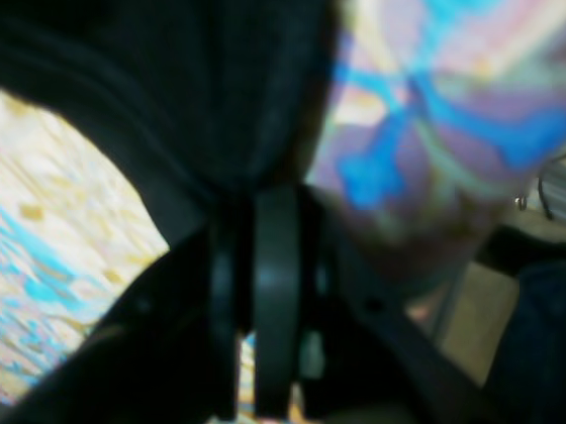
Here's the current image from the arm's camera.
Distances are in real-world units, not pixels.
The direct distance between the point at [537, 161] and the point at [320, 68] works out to 3.8 cm.
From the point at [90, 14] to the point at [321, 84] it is 4.6 cm.
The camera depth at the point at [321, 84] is 9.3 cm.
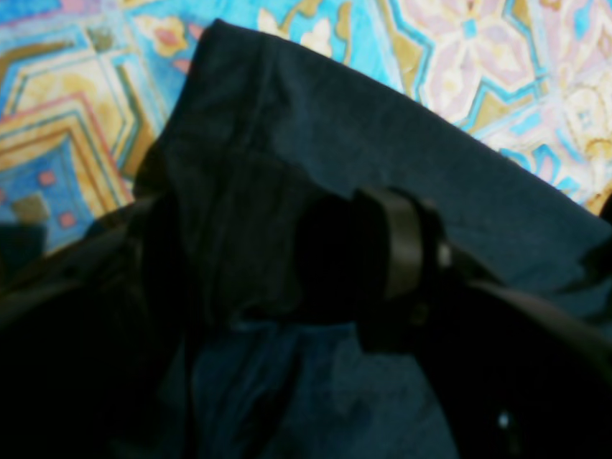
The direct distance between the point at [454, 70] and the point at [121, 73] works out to 13.1 cm.
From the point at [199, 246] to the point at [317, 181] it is 4.0 cm.
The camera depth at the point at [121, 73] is 11.5 cm.
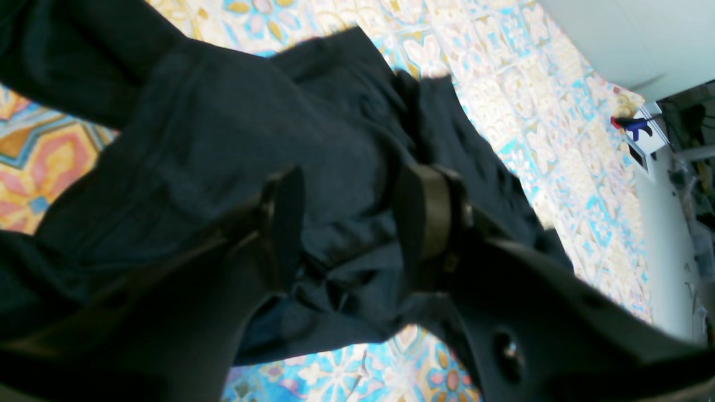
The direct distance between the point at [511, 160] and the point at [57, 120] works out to 43.8 cm.
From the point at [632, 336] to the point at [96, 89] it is 24.5 cm.
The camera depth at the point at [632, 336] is 4.8 cm.
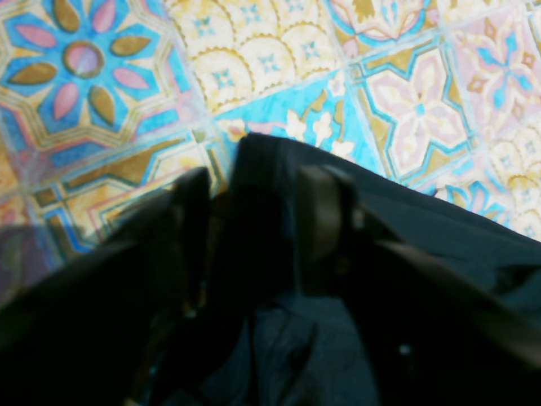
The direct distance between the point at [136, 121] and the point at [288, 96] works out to 8.3 cm.
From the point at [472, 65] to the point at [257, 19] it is 15.9 cm.
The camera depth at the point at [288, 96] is 17.5 cm.
